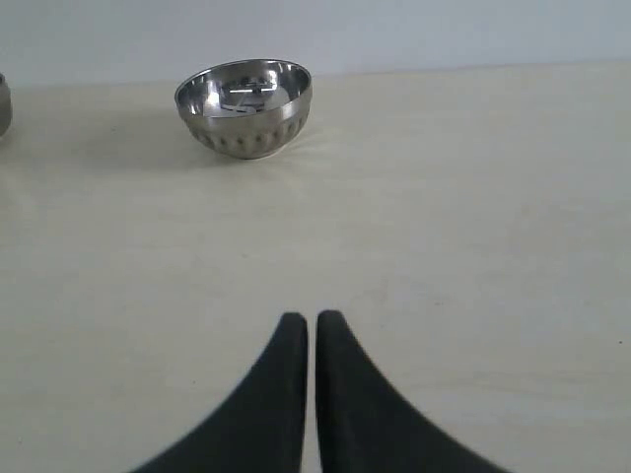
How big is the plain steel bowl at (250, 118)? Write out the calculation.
Actual span ≈ 12.4 cm
Edges: (180, 117), (310, 102)
Span in the image = √((310 − 180)² + (117 − 102)²) = 131 px
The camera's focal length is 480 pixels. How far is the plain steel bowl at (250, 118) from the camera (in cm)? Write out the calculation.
Distance = focal length × actual span / span in the image = 480 × 12.4 / 131 = 45.4 cm
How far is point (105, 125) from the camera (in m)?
0.585
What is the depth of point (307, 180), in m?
0.460
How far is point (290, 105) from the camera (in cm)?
44.7
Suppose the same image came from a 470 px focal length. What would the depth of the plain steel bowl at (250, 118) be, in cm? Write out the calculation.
Distance = focal length × actual span / span in the image = 470 × 12.4 / 131 = 44.5 cm
